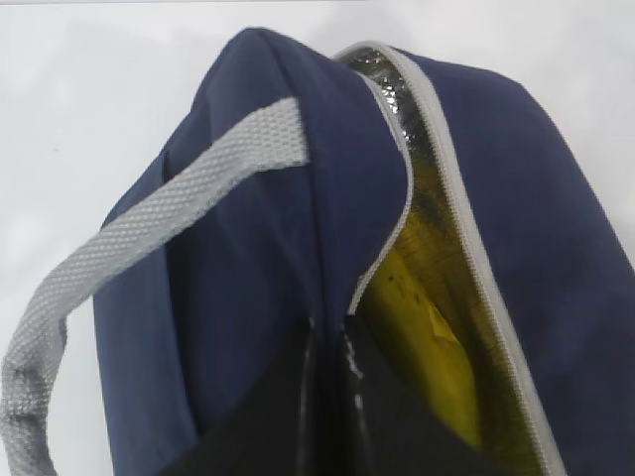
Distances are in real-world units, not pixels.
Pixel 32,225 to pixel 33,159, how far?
Just about 2.1 inches.
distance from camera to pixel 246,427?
Depth: 2.8 inches.
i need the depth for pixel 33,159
Somewhere near 13.9 inches.
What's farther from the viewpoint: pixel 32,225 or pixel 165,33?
I'd go with pixel 165,33.
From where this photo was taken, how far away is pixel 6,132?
Estimated at 14.1 inches.
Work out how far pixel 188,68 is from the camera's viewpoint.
The depth is 16.4 inches.
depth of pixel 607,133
16.8 inches, roughly.
